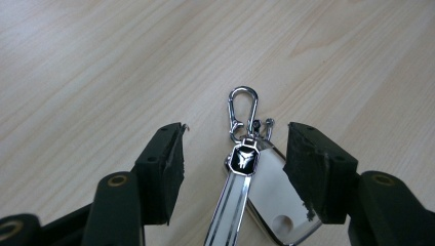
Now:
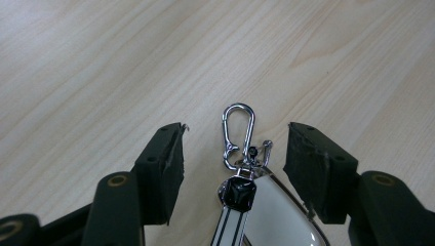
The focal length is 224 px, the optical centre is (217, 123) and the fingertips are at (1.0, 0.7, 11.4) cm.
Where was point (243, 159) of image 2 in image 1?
[247, 133]
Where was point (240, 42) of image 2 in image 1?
[244, 35]
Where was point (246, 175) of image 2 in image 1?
[250, 144]
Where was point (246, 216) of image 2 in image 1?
[251, 180]
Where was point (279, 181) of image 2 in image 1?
[281, 153]
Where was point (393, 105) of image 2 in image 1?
[385, 90]
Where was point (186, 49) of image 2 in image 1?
[195, 41]
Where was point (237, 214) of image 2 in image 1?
[242, 178]
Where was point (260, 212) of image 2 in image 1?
[263, 180]
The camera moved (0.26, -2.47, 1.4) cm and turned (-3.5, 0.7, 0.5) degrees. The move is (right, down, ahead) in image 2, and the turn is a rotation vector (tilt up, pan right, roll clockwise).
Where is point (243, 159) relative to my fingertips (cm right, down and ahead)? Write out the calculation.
Match in image 1: (247, 133)
Lens distortion: small
With the camera's turn undone = (247, 133) rotated by (3.5, -0.7, -0.5) degrees = (244, 119)
Parallax in y = 119 - 159 = -40 px
Pixels from centre = 119 - 123 = -4 px
Depth = (focal length * move down - pixels from centre * move ahead) / parallax = (224 * (-2.47) - (-4) * 1.4) / (-40) = (-553.28 - (-5.6)) / (-40) = -547.68 / (-40) = 13.7 cm
Right of the camera = (x - centre x) * depth / focal length = (243 - 217) * 13.7 / 224 = 1.6 cm
Down from the camera = (y - centre y) * depth / focal length = (159 - 123) * 13.7 / 224 = 2.2 cm
From the fingertips = (right, down, depth) - fingertips = (1.6, 2.2, 13.7) - (1.0, 0.7, 11.4) = (0.6, 1.5, 2.3) cm
Between the fingers? no
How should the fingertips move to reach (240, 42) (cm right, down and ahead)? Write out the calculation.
Match in image 1: (244, 35)
Lens distortion: small
With the camera's turn undone = (244, 35) rotated by (3.5, -0.7, -0.5) degrees = (241, 19)
Parallax in y = 19 - 42 = -23 px
Pixels from centre = 19 - 123 = -104 px
Depth = (focal length * move down - pixels from centre * move ahead) / parallax = (224 * (-2.47) - (-104) * 1.4) / (-23) = (-553.28 - (-145.6)) / (-23) = -407.68 / (-23) = 17.7 cm
Right of the camera = (x - centre x) * depth / focal length = (240 - 217) * 17.7 / 224 = 1.8 cm
Down from the camera = (y - centre y) * depth / focal length = (42 - 123) * 17.7 / 224 = -6.4 cm
From the fingertips = (right, down, depth) - fingertips = (1.8, -6.4, 17.7) - (1.0, 0.7, 11.4) = (0.8, -7.1, 6.3) cm
Between the fingers? no
